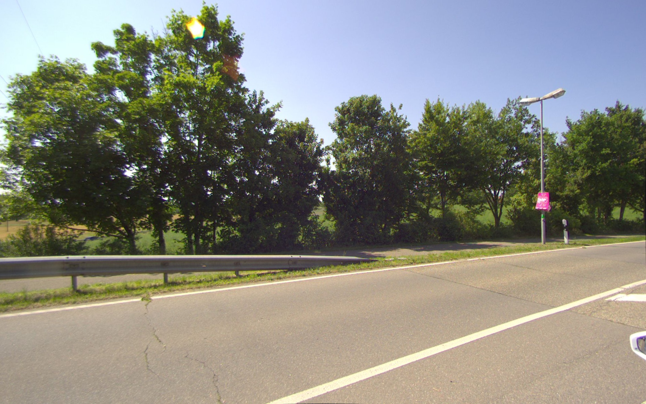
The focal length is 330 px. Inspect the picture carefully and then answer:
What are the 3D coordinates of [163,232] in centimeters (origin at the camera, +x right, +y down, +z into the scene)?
(-638, 107, 1302)

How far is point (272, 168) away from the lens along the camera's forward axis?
14.5m

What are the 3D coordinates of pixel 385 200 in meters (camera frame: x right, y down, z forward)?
(3.01, -0.19, 16.66)

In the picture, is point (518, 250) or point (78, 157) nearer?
point (78, 157)

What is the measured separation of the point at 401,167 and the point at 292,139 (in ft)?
23.1

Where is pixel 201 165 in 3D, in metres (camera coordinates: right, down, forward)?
(-4.53, -1.39, 12.14)

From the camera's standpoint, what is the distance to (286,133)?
1500 centimetres

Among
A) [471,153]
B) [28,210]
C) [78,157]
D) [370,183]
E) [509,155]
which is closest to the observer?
[78,157]

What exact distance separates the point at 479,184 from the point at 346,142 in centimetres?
1063

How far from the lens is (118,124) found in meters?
13.1

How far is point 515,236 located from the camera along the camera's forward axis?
20.7 metres

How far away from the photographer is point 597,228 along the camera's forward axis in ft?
91.4

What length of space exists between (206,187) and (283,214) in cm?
333

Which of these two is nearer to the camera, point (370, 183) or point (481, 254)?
point (481, 254)

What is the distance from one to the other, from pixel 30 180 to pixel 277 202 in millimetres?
8340

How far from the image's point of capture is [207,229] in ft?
47.1

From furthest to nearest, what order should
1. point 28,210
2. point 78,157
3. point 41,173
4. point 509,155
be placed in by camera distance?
point 509,155 > point 28,210 > point 41,173 > point 78,157

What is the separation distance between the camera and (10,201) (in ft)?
33.9

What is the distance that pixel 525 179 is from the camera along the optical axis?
80.3 ft

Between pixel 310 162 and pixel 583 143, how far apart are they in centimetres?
2516

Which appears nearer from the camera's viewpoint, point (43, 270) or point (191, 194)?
point (43, 270)

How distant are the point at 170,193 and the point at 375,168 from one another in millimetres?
9138

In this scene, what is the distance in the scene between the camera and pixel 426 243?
16.7 meters
